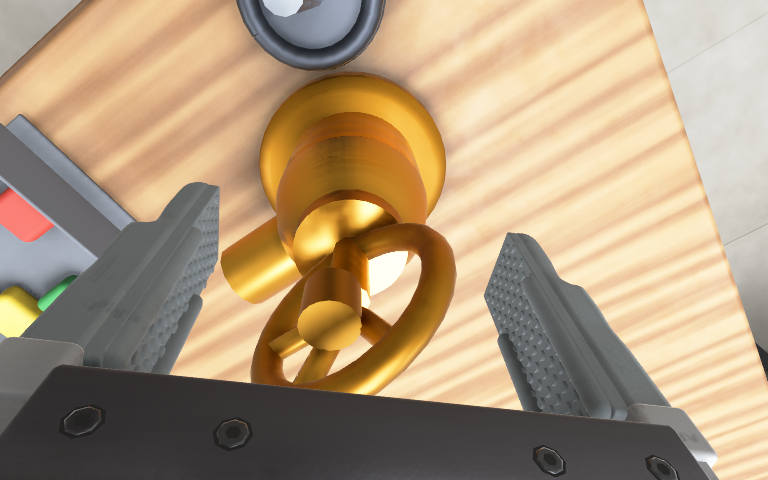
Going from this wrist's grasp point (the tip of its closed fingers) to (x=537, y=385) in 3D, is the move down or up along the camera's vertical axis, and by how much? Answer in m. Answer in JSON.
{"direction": "down", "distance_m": 0.036}

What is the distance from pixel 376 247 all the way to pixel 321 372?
8.2 cm

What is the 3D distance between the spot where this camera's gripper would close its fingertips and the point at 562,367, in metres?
0.07

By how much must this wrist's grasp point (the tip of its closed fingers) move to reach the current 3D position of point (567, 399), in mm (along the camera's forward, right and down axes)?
(-49, 50, 36)

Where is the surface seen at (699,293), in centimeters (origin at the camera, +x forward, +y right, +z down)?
(49.9, 35.2, 6.0)

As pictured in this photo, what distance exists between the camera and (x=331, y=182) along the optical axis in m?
0.27

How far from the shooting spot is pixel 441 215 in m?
0.44

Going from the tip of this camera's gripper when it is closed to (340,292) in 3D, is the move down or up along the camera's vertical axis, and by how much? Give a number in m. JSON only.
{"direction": "down", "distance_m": 0.021}

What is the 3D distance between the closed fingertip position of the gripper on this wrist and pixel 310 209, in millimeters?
119

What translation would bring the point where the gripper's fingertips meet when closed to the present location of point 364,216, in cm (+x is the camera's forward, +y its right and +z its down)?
(10.8, -0.4, -1.6)

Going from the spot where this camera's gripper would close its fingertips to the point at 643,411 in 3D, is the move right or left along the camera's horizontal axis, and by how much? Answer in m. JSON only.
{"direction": "right", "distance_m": 0.058}

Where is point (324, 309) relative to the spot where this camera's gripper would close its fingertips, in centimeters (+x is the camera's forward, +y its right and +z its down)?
(3.8, -1.8, 2.8)

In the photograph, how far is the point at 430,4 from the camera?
0.35 meters

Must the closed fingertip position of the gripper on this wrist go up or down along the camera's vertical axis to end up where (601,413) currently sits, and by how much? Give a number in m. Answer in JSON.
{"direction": "down", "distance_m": 0.033}

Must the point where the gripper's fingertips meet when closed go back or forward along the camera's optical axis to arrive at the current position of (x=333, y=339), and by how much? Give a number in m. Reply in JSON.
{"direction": "forward", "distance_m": 0.046}

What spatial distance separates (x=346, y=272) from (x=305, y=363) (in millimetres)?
45

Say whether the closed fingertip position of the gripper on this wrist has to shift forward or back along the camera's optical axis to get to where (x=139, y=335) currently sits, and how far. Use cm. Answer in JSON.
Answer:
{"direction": "back", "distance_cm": 7.0}

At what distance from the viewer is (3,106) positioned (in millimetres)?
370

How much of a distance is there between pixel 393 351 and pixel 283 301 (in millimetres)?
106

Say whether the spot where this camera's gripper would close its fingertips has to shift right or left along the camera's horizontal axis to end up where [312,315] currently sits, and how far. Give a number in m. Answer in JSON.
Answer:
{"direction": "left", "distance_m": 0.024}
